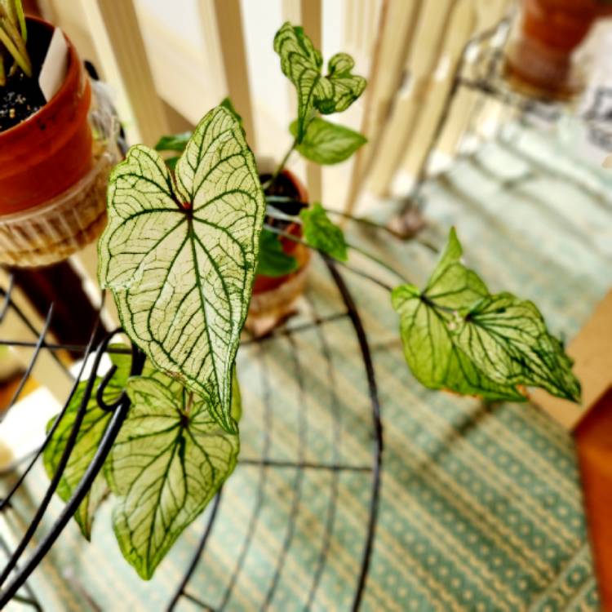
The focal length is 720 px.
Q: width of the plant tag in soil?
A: Approx. 0.016 m
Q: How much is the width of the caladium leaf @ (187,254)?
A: Approx. 0.083 m
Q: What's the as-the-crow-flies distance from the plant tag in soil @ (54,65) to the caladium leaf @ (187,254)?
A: Approx. 0.171 m
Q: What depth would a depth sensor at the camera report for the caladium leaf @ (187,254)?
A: Approx. 0.392 m
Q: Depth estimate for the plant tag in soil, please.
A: Approx. 0.458 m
